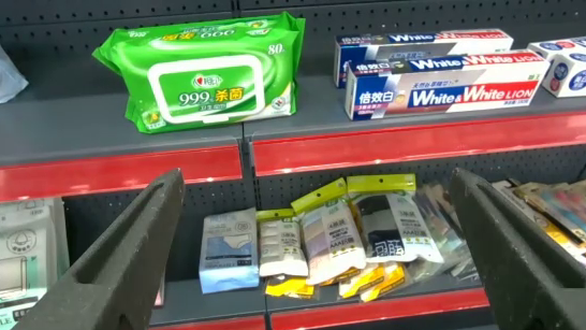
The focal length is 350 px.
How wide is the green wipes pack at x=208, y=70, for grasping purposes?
11.2 cm
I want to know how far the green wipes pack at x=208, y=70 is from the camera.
36.9 cm
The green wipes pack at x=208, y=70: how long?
18.8 cm
